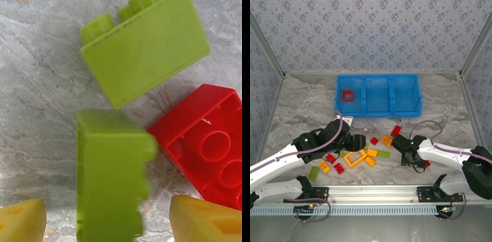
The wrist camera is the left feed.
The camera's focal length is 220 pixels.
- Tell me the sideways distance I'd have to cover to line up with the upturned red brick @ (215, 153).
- right by 1.6 in
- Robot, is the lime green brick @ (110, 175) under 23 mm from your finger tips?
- no
